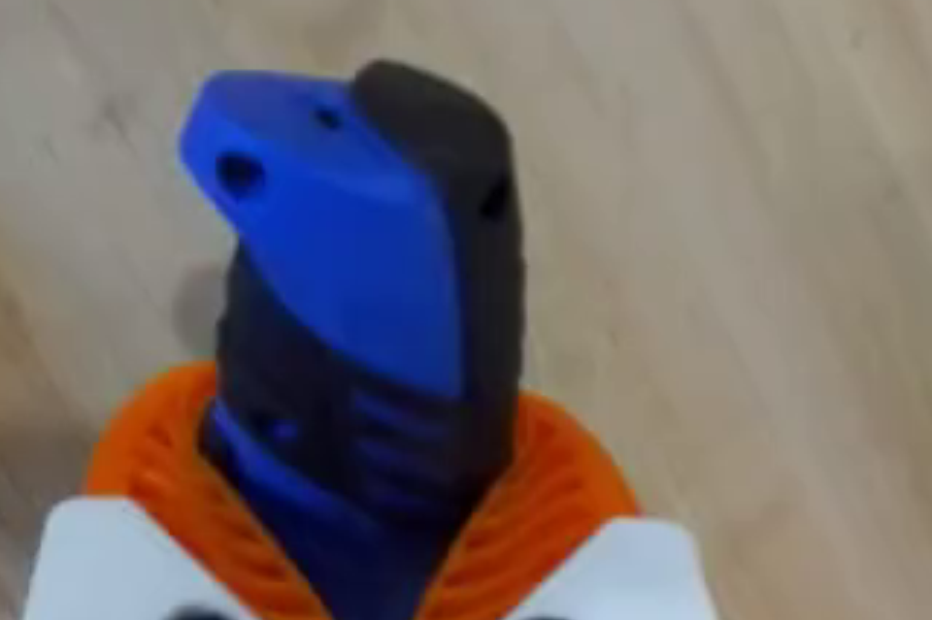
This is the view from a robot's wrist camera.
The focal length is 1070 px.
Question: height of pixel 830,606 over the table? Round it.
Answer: ~0.00 m

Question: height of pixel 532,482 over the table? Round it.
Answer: ~0.17 m

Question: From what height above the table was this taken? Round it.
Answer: ~0.29 m

